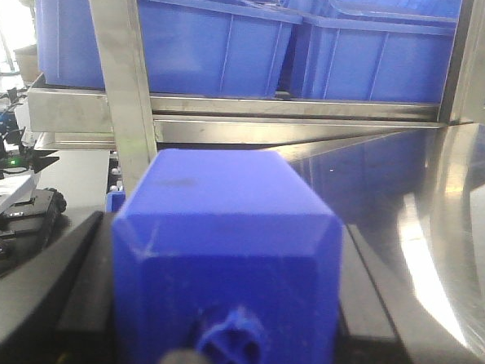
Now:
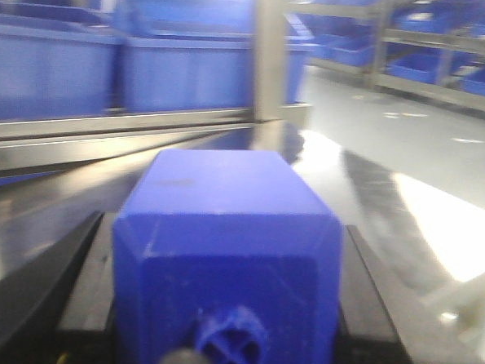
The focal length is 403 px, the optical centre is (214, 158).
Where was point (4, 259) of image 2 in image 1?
hidden
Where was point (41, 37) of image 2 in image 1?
[226, 12]
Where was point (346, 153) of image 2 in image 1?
out of view
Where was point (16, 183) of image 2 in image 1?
hidden
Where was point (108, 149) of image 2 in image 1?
[277, 135]
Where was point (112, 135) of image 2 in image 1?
[282, 121]
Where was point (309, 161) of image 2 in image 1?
out of view
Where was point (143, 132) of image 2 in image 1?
[314, 121]
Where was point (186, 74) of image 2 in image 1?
[369, 60]
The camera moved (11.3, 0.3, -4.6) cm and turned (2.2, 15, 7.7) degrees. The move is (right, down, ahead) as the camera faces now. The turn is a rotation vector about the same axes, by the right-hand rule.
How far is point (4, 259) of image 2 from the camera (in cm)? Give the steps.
In image 1: hidden, so can't triangulate
Estimated depth: about 47.3 cm
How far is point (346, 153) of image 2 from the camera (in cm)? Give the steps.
In image 1: out of view, so can't triangulate
Estimated depth: about 72.0 cm
